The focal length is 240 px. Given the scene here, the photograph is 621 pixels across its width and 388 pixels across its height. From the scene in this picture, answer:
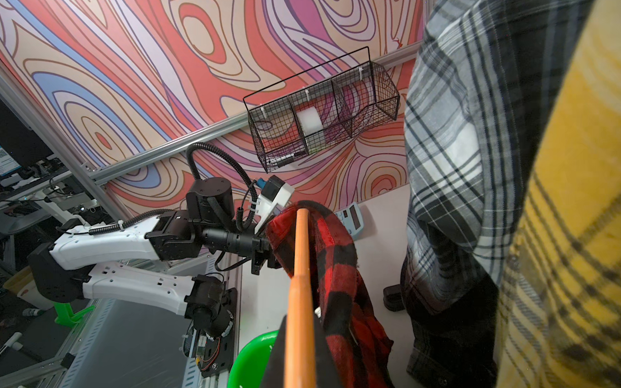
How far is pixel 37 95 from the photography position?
1.802 feet

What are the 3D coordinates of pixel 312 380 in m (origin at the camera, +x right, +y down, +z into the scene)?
(0.000, 0.044, 0.061)

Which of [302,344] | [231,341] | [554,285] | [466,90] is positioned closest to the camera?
[302,344]

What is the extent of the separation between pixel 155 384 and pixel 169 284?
228 mm

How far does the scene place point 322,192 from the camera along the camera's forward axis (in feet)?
2.796

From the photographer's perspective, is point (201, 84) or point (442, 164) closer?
point (442, 164)

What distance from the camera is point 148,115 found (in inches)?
24.43

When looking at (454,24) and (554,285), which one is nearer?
(554,285)

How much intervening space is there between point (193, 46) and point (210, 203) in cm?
41.4

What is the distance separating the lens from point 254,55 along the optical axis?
608mm

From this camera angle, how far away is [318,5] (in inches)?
23.06

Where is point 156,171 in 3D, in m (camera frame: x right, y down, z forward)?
(-0.457, -0.064, 0.694)

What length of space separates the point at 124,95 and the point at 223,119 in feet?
0.794

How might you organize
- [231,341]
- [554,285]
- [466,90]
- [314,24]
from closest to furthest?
[554,285]
[466,90]
[231,341]
[314,24]

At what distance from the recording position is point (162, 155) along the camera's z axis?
660mm

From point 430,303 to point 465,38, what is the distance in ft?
0.759

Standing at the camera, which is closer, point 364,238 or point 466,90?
point 466,90

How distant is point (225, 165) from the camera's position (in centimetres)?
73.4

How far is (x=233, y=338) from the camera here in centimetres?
57.1

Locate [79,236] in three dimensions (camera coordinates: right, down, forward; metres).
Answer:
(-0.421, 0.073, 0.422)

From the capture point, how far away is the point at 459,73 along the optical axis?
0.508ft

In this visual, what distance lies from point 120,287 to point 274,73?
0.583 metres

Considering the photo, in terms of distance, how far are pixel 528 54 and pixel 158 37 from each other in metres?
0.687
